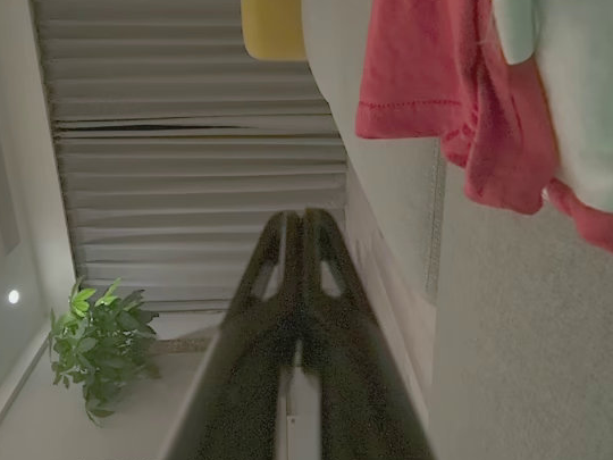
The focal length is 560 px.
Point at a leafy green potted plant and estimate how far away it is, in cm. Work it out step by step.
Location: (103, 343)
Edges: (53, 382), (141, 307)
Span in pixels = √((141 - 53)² + (382 - 307)²) = 116 px
Actual span ≈ 71.5 cm
Distance = focal length · actual span / span in pixels = 560 · 71.5 / 116 = 345.2 cm
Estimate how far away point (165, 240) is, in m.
4.104
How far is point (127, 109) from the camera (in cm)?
375.5
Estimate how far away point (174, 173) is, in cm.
392.9
